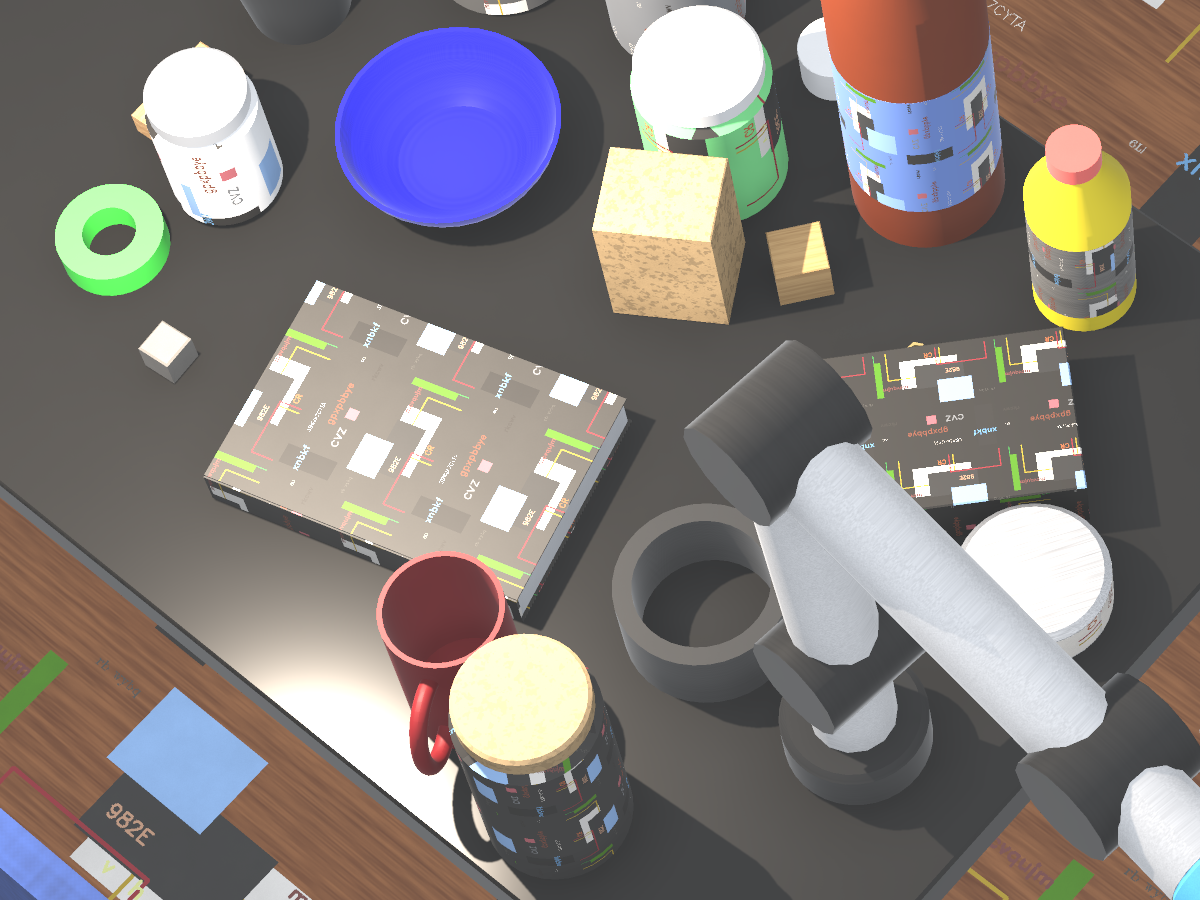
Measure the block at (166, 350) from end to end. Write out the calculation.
True size ≈ 2.7 cm
Opposite edges: (150, 336), (186, 367)
Apparent size = √((186 − 150)² + (367 − 336)²) = 48 px
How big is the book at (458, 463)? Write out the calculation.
True size ≈ 20.1 cm
Opposite edges: (257, 383), (581, 513)
Apparent size = √((581 − 257)² + (513 − 383)²) = 349 px
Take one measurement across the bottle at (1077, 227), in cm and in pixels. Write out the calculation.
True size ≈ 5.7 cm
Opposite edges: (1027, 231), (1132, 224)
Apparent size = √((1132 − 1027)² + (231 − 224)²) = 105 px
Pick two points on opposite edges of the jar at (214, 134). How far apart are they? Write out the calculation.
True size ≈ 6.5 cm
Opposite edges: (159, 157), (264, 115)
Apparent size = √((264 − 159)² + (157 − 115)²) = 113 px
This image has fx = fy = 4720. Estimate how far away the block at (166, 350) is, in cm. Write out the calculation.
Distance from the camera = focal length × true size ÷ apparent size = 4720 × 2.7 ÷ 48 = 265.5 cm
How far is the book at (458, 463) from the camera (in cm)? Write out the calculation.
Distance from the camera = focal length × true size ÷ apparent size = 4720 × 20.1 ÷ 349 = 271.8 cm
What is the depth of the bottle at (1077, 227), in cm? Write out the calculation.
Distance from the camera = focal length × true size ÷ apparent size = 4720 × 5.7 ÷ 105 = 256.2 cm
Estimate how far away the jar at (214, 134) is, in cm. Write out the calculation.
Distance from the camera = focal length × true size ÷ apparent size = 4720 × 6.5 ÷ 113 = 271.5 cm
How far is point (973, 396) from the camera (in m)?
2.59
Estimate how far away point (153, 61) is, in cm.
280.8
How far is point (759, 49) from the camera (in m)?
2.61
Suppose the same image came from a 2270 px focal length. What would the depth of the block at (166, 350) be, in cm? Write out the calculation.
Distance from the camera = focal length × true size ÷ apparent size = 2270 × 2.7 ÷ 48 = 127.7 cm
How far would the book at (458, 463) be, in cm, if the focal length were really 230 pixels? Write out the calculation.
Distance from the camera = focal length × true size ÷ apparent size = 230 × 20.1 ÷ 349 = 13.2 cm
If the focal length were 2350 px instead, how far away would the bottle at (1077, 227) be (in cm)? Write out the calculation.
Distance from the camera = focal length × true size ÷ apparent size = 2350 × 5.7 ÷ 105 = 127.6 cm
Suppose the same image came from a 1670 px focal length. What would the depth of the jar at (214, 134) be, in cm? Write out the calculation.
Distance from the camera = focal length × true size ÷ apparent size = 1670 × 6.5 ÷ 113 = 96.1 cm
